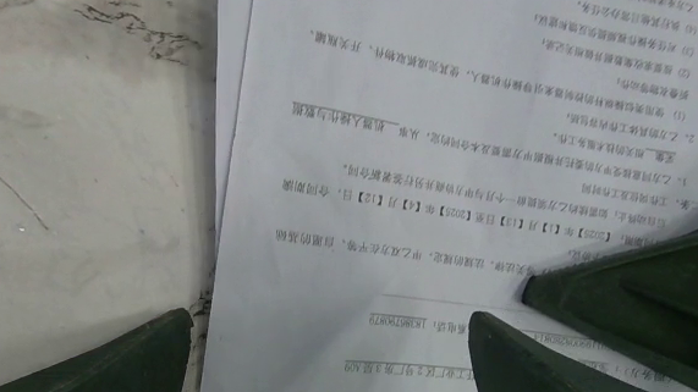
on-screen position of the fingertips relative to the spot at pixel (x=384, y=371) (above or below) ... Above
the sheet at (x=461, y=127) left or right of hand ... Right
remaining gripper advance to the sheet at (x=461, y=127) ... 7.6 cm
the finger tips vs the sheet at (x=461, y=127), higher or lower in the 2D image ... Lower
